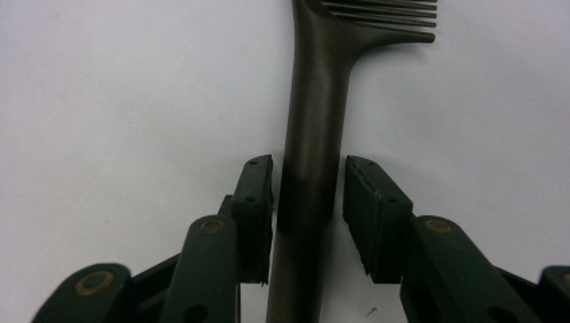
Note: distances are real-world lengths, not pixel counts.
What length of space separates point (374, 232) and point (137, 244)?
0.098 metres

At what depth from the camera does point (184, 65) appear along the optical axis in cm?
10.8

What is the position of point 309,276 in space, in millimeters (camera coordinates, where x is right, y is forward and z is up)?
(7, 85, -34)

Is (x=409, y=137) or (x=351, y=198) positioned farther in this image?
(x=409, y=137)

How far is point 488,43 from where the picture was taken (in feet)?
0.323

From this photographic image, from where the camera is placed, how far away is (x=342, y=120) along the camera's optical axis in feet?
0.275

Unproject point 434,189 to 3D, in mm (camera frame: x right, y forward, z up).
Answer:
(55, 107, -10)

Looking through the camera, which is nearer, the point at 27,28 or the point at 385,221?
the point at 385,221

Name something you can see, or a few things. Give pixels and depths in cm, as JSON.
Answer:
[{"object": "handle", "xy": [309, 167], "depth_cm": 8.2}]

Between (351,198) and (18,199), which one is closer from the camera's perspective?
(351,198)

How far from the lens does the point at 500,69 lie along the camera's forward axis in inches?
3.90

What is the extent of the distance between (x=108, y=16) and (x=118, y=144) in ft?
0.156

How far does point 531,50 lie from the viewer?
0.098 metres

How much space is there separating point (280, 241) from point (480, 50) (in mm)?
93

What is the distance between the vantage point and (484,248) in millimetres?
109

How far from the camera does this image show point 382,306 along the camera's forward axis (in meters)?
0.115

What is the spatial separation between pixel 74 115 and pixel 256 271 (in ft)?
0.322

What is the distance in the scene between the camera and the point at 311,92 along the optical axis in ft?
0.264
